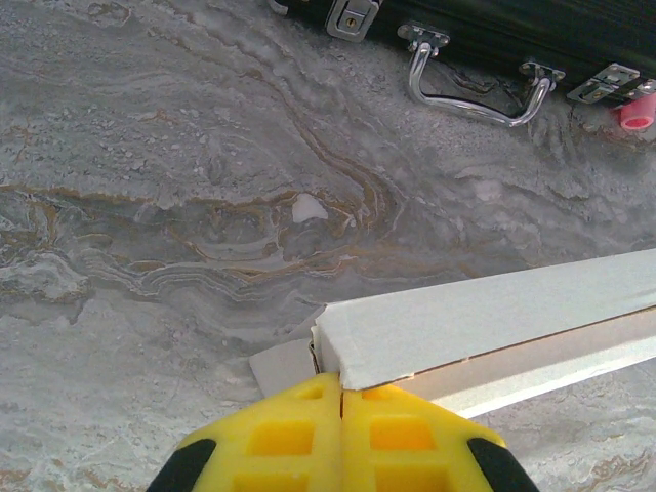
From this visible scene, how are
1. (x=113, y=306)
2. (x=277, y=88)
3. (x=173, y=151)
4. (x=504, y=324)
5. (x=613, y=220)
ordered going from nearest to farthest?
1. (x=504, y=324)
2. (x=113, y=306)
3. (x=173, y=151)
4. (x=277, y=88)
5. (x=613, y=220)

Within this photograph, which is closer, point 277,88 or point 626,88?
point 277,88

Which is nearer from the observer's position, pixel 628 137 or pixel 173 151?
pixel 173 151

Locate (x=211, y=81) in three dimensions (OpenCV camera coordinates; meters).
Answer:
(-0.073, -0.099, 0.240)

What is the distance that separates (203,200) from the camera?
0.224 meters

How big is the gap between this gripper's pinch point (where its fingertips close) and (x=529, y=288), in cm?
7.4

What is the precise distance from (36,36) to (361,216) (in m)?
0.205

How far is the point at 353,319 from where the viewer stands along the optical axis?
0.355ft

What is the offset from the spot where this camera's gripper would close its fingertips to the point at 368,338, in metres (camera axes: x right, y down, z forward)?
(0.008, -0.012, 0.008)

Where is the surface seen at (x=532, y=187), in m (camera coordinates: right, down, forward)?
(0.148, -0.044, 0.297)

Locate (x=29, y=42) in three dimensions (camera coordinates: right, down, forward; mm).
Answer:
(-163, -109, 214)

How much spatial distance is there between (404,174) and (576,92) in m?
0.159

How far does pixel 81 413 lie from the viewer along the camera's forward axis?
18.8 cm

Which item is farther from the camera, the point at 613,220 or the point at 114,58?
the point at 613,220

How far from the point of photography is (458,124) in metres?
0.288

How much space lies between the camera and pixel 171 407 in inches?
7.84

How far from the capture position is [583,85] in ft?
0.966

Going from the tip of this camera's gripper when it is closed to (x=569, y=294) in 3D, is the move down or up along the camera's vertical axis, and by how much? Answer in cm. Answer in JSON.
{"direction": "up", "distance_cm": 2.0}

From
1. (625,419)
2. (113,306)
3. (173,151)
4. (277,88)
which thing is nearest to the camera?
(113,306)

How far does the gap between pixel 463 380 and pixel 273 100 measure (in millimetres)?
207

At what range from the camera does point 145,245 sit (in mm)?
210

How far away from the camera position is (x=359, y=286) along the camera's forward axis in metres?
0.241

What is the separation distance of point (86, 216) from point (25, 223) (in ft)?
0.089

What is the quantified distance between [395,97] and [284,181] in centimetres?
10.3

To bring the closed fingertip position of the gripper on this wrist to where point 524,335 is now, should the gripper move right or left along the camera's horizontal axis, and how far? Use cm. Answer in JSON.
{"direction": "right", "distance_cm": 5.0}

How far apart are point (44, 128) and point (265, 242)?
129 millimetres

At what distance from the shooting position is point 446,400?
0.098 metres
